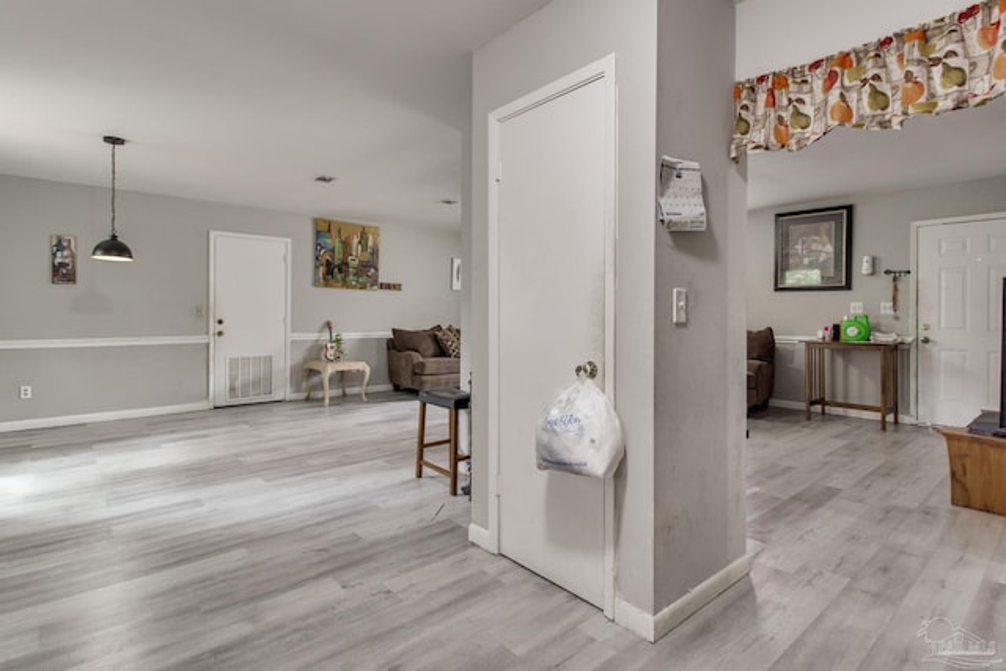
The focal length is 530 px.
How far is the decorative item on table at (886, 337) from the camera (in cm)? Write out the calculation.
Edge pixels: (870, 337), (902, 338)
Actual size ≈ 31.7 cm
Size in the image = √((902 − 870)² + (338 − 337)²) = 32 px
Distance = focal length × actual size ÷ size in the image = 530 × 31.7 ÷ 32 = 525.0 cm
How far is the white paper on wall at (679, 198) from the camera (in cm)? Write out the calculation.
Edge pixels: (680, 158), (680, 231)
Actual size ≈ 25.0 cm
Size in the image = 231 − 158 = 73 px
Distance = focal length × actual size ÷ size in the image = 530 × 25.0 ÷ 73 = 181.5 cm
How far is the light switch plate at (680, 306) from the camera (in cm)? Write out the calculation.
Edge pixels: (679, 287), (679, 326)
Actual size ≈ 13.6 cm
Size in the image = 326 − 287 = 39 px
Distance = focal length × actual size ÷ size in the image = 530 × 13.6 ÷ 39 = 184.8 cm
